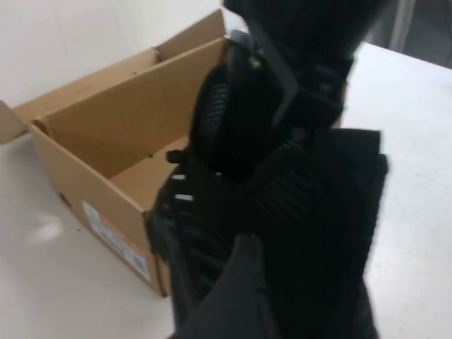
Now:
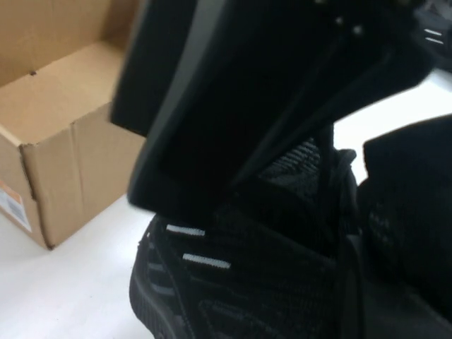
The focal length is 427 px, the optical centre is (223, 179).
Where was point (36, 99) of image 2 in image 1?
[154, 175]
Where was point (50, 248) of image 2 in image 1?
[164, 296]
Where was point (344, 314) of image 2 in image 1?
on the gripper
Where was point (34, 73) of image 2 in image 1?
[151, 155]
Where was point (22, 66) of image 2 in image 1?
[143, 151]
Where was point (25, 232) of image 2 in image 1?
[145, 282]
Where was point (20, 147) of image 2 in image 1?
[144, 213]
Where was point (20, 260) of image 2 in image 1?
[141, 305]
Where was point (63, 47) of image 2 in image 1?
[175, 132]
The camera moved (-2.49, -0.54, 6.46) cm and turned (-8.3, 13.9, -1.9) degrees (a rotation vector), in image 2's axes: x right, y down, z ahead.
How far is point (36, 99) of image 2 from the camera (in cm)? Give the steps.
In image 1: (154, 175)
Lens distortion: small
Corrected for the turn = (154, 175) rotated by (8.3, -13.9, 1.9) degrees = (40, 105)
Parallax in y = 105 − 99 = 6 px, too small to triangulate
Estimated depth ≈ 46.9 cm
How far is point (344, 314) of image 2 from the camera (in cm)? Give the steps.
In image 1: it moves with the camera, so can't triangulate
Estimated depth ≈ 7.6 cm
